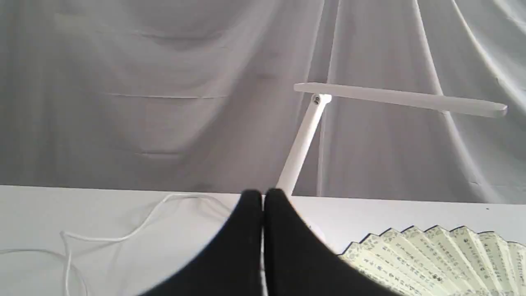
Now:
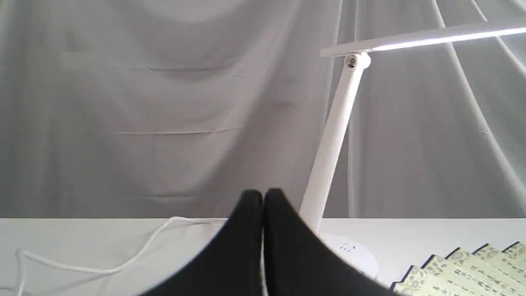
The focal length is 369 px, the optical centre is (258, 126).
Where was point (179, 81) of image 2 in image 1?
[170, 49]
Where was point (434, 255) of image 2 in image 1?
[370, 234]
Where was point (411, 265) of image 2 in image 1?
[352, 241]
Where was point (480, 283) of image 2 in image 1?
[398, 258]
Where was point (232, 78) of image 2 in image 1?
[220, 49]
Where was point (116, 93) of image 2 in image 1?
[108, 57]
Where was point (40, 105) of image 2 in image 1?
[35, 64]
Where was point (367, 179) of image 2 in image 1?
[337, 148]
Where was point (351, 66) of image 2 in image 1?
[316, 103]
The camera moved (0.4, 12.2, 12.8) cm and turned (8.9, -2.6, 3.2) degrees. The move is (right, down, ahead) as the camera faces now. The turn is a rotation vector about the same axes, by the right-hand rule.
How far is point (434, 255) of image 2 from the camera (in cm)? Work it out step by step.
In image 1: (370, 234)
Lens distortion: small
Corrected for the turn = (370, 234) rotated by (-8.9, 2.6, -3.2) degrees = (404, 294)
Parallax in y = 294 − 255 = 39 px
Pixels from centre = 294 − 126 = 168 px
Depth = (focal length × move down − pixels from centre × move ahead) ÷ parallax = (369 × 12.2 − 168 × 12.8) ÷ 39 = (4501.8 − 2150.4) ÷ 39 = 2351.4 ÷ 39 = 60.3 cm
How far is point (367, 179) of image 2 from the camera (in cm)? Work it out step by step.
In image 1: (337, 148)
Lens distortion: small
Corrected for the turn = (337, 148) rotated by (-8.9, 2.6, -3.2) degrees = (359, 202)
Parallax in y = 202 − 179 = 23 px
Pixels from centre = 202 − 126 = 76 px
Depth = (focal length × move down − pixels from centre × move ahead) ÷ parallax = (369 × 12.2 − 76 × 12.8) ÷ 23 = (4501.8 − 972.8) ÷ 23 = 3529 ÷ 23 = 153.4 cm
